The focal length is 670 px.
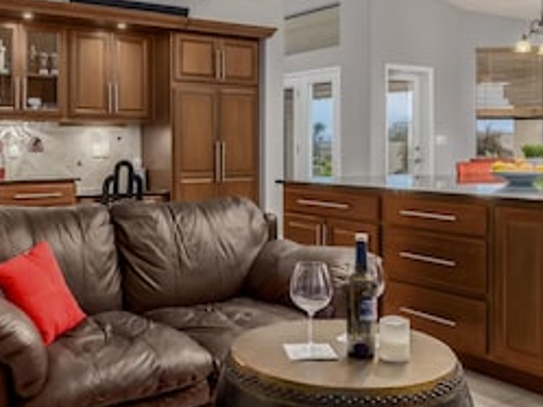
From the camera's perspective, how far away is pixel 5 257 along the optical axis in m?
2.59

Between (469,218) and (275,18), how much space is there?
333 cm

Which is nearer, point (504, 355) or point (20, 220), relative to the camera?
point (20, 220)

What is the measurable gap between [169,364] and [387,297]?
5.80 feet

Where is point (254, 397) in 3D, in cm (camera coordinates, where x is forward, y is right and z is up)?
(169, -5, -47)

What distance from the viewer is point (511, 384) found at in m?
3.38

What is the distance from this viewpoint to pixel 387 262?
382 cm

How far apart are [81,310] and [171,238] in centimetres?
52

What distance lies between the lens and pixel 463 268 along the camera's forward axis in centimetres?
341

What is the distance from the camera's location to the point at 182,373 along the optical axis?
2.36 m

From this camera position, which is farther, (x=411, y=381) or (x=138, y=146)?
(x=138, y=146)

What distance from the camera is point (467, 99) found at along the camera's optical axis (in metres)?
9.11

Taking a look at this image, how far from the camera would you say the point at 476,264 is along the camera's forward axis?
334cm

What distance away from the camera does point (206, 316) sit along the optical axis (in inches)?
112

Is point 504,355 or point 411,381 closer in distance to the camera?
point 411,381

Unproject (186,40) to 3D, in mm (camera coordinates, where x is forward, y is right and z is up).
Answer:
(5324, -698, 1340)

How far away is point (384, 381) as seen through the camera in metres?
1.64

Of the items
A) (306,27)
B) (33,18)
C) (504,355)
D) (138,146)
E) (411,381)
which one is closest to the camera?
(411,381)

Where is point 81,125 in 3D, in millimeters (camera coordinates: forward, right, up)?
(5429, -1578, 658)

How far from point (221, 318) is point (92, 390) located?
2.53 feet

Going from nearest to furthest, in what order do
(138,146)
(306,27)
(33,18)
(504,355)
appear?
(504,355) → (33,18) → (138,146) → (306,27)

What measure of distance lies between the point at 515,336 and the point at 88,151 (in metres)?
3.67

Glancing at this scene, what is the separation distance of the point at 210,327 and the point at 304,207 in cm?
180
